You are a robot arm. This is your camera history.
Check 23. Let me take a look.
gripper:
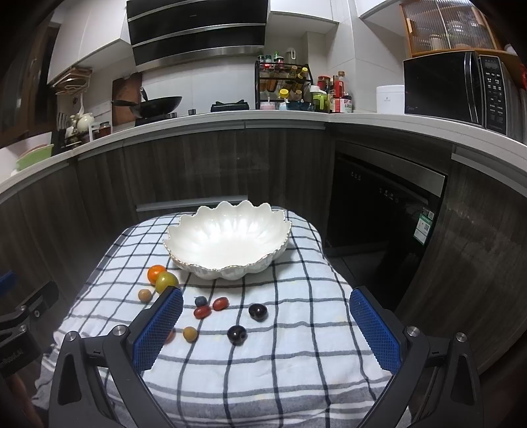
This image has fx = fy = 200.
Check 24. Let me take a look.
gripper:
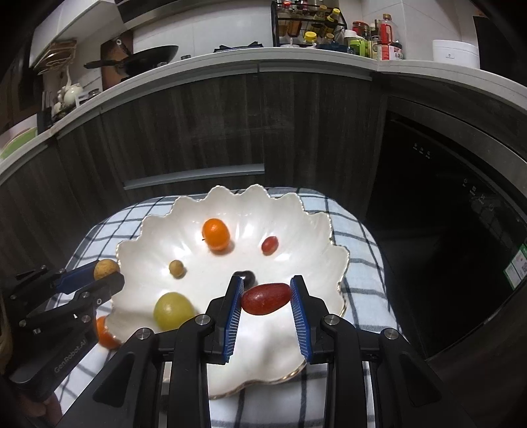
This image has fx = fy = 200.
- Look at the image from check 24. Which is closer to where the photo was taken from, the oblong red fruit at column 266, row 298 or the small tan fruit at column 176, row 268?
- The oblong red fruit.
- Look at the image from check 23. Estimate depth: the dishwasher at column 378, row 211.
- 0.576 metres.
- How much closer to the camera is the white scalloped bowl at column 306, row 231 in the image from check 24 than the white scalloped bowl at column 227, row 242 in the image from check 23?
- 0.241 metres.
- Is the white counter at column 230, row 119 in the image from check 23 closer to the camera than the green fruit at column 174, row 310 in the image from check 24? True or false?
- False.
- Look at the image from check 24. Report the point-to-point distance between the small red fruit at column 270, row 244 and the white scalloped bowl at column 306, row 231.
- 0.055 metres.
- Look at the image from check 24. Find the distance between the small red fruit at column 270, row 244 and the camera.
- 0.281 metres.
